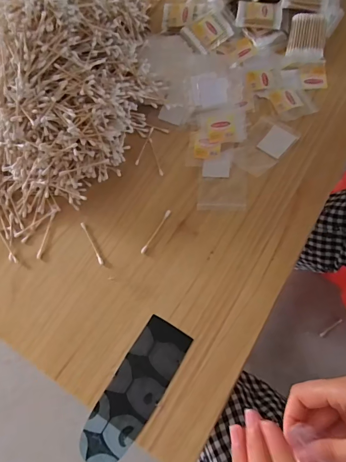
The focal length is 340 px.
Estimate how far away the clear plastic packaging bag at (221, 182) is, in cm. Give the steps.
Edge pixels: (226, 150), (225, 210)
Actual size ≈ 8.6 cm
Size in pixels = √((226 − 225)² + (210 − 150)²) = 60 px
Depth = focal length × actual size ÷ size in pixels = 340 × 8.6 ÷ 60 = 48.7 cm
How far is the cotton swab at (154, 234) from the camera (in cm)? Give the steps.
Edge pixels: (169, 210), (141, 254)
Actual size ≈ 7.2 cm
Size in pixels = √((169 − 141)² + (254 − 210)²) = 52 px
Depth = focal length × actual size ÷ size in pixels = 340 × 7.2 ÷ 52 = 47.1 cm
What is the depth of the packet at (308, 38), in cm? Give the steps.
Edge pixels: (304, 13), (304, 63)
Actual size ≈ 8.1 cm
Size in pixels = 63 − 13 = 50 px
Depth = focal length × actual size ÷ size in pixels = 340 × 8.1 ÷ 50 = 55.1 cm
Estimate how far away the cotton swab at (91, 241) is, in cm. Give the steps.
Edge pixels: (82, 222), (103, 265)
Actual size ≈ 6.7 cm
Size in pixels = √((103 − 82)² + (265 − 222)²) = 48 px
Depth = focal length × actual size ÷ size in pixels = 340 × 6.7 ÷ 48 = 47.5 cm
